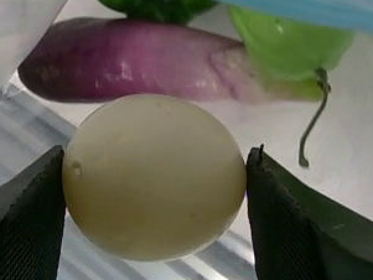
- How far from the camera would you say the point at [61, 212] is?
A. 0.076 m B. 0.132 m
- B. 0.132 m
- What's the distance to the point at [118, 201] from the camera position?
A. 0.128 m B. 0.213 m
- A. 0.128 m
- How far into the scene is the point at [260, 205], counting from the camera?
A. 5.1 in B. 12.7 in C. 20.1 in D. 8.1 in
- A. 5.1 in
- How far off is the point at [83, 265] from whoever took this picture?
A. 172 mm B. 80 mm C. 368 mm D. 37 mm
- C. 368 mm
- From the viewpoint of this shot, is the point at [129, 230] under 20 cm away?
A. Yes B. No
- A. Yes
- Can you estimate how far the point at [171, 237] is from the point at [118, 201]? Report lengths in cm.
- 1.8 cm.
